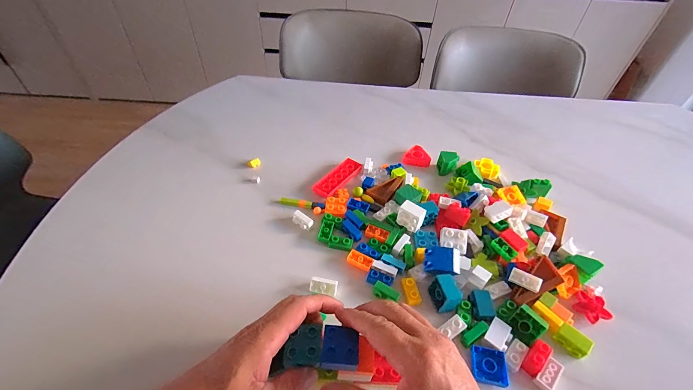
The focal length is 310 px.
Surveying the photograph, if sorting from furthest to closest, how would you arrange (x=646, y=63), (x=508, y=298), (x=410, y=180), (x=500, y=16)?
(x=646, y=63) > (x=500, y=16) > (x=410, y=180) > (x=508, y=298)

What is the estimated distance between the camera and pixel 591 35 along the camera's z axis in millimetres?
1916

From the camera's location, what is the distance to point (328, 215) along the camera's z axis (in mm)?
448

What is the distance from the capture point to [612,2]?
1.780 meters

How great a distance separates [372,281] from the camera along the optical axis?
0.383 meters

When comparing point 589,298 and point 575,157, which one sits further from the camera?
point 575,157

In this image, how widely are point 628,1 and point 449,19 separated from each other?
3.280 ft

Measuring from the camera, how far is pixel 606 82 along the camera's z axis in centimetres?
213.1

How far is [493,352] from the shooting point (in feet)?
1.067

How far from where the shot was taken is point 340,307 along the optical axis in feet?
0.938

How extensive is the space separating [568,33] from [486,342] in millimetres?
2149

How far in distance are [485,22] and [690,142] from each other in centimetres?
143.8

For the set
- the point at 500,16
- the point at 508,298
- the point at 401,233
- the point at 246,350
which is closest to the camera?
the point at 246,350

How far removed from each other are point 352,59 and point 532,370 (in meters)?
1.064

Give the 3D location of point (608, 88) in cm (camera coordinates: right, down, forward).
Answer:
(184.2, -75.1, 217.4)

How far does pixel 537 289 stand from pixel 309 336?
27.0cm

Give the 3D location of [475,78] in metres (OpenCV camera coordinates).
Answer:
(0.434, -0.390, 1.037)

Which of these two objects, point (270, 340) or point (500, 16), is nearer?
point (270, 340)

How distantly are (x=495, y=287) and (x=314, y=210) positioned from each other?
0.261m

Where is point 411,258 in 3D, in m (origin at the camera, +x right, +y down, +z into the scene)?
(0.085, 0.083, 0.404)

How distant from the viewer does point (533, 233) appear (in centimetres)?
44.2

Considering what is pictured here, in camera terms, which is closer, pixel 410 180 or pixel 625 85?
pixel 410 180

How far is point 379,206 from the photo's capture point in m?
0.477
